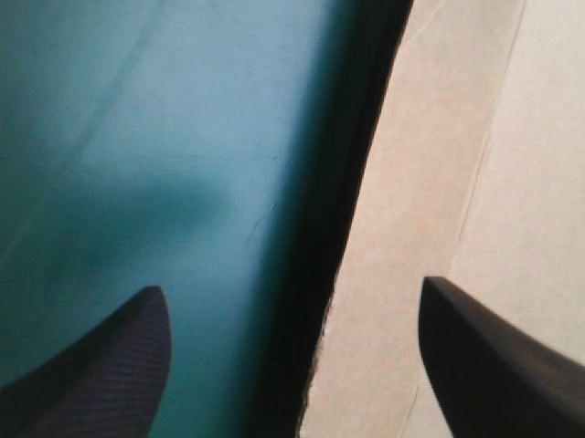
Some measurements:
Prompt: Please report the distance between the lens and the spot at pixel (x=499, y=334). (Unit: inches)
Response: 3.4 inches

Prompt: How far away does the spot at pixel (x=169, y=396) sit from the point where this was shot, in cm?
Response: 17.5 centimeters

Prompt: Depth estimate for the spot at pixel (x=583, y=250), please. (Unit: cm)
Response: 30.5 centimeters

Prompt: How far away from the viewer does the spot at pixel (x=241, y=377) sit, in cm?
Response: 19.0 centimeters

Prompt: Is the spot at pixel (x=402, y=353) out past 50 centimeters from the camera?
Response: no

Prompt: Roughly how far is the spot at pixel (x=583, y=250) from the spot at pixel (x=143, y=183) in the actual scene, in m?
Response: 0.291 meters

